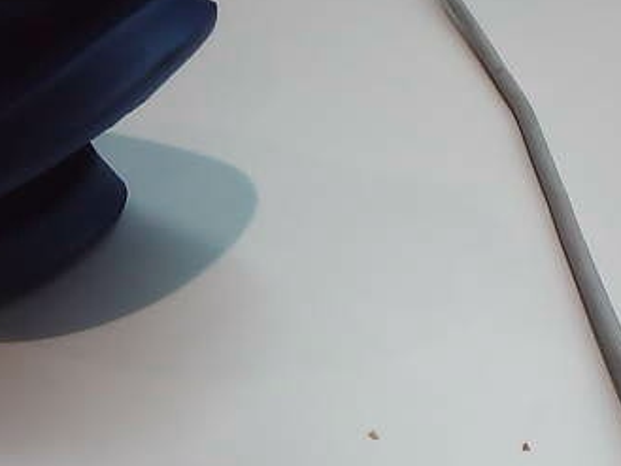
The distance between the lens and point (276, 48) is 16.9 in.
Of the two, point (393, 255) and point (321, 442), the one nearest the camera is point (321, 442).
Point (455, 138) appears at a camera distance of 13.6 in.
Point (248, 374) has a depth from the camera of 10.2 in.
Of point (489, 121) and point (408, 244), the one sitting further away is point (489, 121).
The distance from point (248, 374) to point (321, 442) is 1.4 in.
